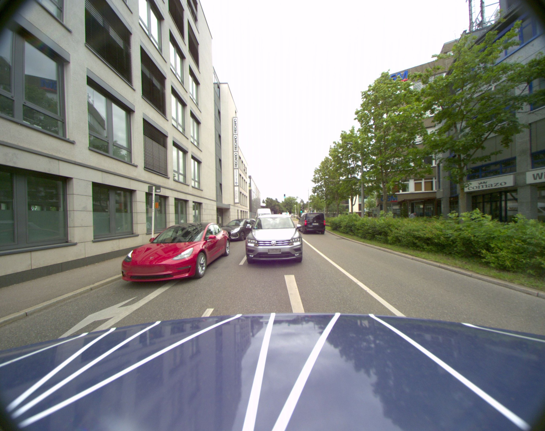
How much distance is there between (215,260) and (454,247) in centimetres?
794

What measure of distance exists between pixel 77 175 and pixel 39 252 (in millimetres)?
2399

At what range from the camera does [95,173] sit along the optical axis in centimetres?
660

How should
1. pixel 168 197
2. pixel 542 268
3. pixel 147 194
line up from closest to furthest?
pixel 542 268
pixel 147 194
pixel 168 197

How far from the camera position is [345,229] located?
1489cm

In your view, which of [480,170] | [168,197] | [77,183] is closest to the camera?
[77,183]

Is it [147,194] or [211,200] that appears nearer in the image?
[147,194]

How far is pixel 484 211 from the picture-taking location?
1894 centimetres

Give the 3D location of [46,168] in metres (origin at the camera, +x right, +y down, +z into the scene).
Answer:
(-6.14, -1.32, 5.18)

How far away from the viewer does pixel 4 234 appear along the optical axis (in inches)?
177

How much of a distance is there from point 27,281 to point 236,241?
30.1 feet

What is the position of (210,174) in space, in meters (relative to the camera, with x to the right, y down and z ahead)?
(-6.18, -4.24, 18.69)

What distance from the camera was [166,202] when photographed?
1117cm

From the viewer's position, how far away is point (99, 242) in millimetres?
6944

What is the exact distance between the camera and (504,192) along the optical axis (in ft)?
48.8

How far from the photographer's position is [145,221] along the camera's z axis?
9144 millimetres

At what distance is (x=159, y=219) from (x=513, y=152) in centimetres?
2218

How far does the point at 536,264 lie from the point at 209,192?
61.9ft

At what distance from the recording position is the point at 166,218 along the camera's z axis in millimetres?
11156

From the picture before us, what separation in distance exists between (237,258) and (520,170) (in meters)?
17.9

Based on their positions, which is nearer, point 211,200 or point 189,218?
point 189,218

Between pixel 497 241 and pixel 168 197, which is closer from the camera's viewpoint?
pixel 497 241

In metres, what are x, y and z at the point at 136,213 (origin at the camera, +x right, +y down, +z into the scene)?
(-6.12, -0.17, 8.57)
